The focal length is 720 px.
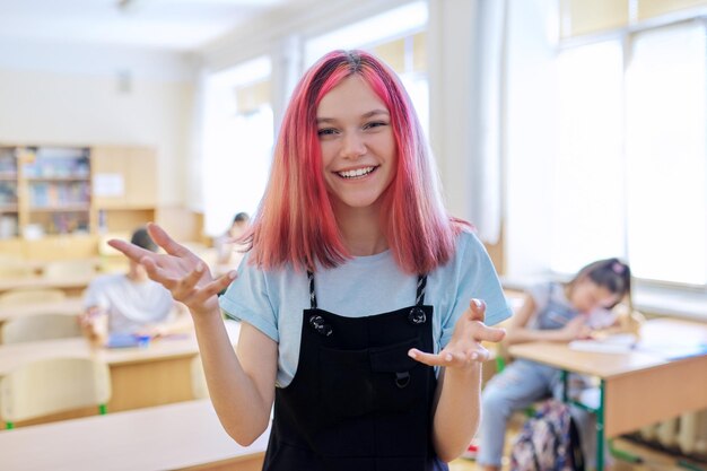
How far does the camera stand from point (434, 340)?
3.94 ft

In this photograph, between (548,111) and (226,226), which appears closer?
(548,111)

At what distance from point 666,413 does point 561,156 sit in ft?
8.27

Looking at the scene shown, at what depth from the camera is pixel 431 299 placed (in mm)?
1203

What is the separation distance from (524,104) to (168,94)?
249 inches

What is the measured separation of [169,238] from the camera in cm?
106

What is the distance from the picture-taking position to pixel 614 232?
4.69m

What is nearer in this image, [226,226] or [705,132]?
[705,132]

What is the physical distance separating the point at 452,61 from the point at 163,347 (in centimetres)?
307

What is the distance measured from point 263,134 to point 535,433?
21.4 feet

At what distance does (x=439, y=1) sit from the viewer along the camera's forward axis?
5324 mm

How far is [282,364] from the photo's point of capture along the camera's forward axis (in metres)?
1.19

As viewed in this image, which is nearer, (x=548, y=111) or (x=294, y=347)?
(x=294, y=347)

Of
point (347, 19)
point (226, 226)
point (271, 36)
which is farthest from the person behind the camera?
point (226, 226)

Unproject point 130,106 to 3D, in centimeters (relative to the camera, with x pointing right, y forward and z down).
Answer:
(-302, 970, -174)

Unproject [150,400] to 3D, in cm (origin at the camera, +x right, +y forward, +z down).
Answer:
(-95, 336, 77)

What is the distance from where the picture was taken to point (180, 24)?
319 inches

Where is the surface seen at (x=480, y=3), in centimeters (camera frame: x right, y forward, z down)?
(86, 487, -157)

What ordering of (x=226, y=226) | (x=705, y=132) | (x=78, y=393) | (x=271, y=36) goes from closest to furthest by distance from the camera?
(x=78, y=393) < (x=705, y=132) < (x=271, y=36) < (x=226, y=226)

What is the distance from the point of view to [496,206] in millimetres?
4961

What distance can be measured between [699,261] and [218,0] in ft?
16.4

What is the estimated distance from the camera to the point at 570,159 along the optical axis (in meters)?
5.11

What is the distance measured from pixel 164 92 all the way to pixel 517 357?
773 cm
